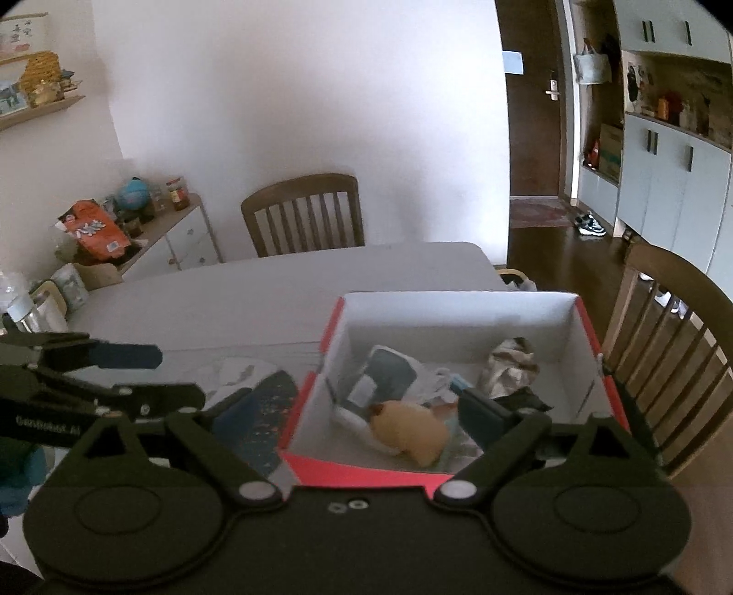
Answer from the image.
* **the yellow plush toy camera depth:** 28.5cm
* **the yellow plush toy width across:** 4.4cm
